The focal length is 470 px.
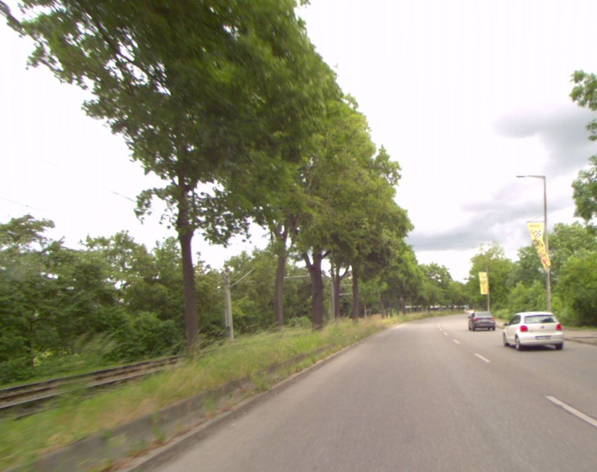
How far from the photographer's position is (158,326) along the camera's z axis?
113 ft

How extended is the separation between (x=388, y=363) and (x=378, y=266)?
1079 centimetres

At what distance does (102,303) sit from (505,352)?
2361 centimetres

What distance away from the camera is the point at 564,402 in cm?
694

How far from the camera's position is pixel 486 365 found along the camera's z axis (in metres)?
12.2

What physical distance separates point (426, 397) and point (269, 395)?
3.01 meters

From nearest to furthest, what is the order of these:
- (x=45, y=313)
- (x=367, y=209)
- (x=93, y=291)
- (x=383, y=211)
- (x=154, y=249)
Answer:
(x=383, y=211)
(x=367, y=209)
(x=45, y=313)
(x=93, y=291)
(x=154, y=249)

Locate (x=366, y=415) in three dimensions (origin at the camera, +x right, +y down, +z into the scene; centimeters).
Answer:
(111, 291, 735)

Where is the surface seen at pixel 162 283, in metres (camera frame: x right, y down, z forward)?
(-9.80, 3.80, 38.23)

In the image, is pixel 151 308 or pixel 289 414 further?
pixel 151 308

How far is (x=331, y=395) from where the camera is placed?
30.7 ft

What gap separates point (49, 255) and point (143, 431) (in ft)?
82.4

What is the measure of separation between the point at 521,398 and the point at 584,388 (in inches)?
66.0

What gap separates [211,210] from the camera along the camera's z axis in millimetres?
13915

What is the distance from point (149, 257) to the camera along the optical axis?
3780 cm

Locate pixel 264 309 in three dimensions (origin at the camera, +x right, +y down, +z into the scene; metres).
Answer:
(-3.74, 9.00, 58.55)

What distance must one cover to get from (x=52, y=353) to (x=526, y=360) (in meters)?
24.5

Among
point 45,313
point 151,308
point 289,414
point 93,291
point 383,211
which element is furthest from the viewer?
point 151,308

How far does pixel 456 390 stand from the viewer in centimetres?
875

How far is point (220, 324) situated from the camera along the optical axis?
45.4 metres

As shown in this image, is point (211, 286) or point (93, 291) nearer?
point (93, 291)

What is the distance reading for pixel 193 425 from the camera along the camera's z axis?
6672mm
